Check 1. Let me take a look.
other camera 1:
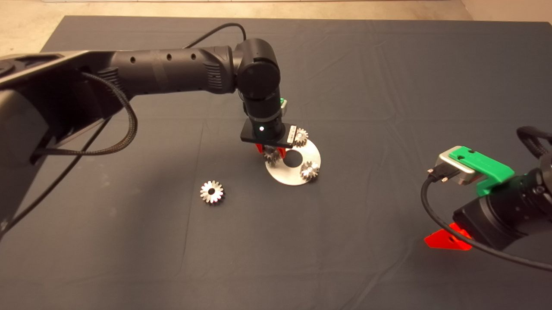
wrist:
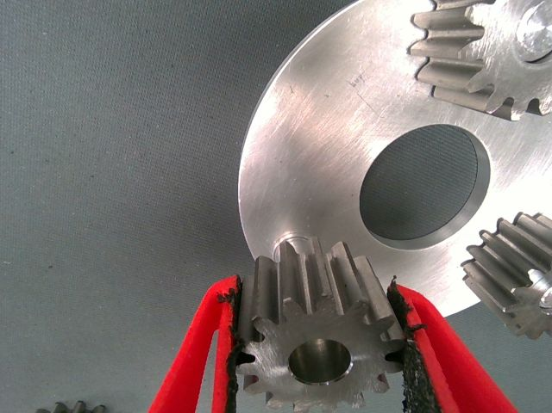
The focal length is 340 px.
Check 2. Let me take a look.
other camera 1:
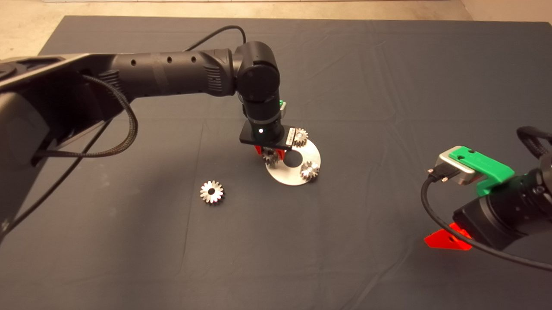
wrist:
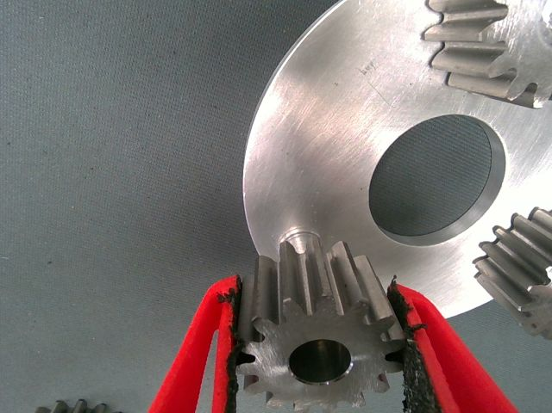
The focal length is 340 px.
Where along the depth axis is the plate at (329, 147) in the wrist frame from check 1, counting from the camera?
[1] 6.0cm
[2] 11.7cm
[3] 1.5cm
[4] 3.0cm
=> 2
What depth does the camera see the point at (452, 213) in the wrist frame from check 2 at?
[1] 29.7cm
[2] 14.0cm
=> 2
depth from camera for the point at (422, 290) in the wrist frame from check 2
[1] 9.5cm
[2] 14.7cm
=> 2
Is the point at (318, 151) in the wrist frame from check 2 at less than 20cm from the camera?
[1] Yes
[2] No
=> 1
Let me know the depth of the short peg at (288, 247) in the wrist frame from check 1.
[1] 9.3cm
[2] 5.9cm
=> 1
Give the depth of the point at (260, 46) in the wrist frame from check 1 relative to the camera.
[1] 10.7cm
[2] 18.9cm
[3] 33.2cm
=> 1
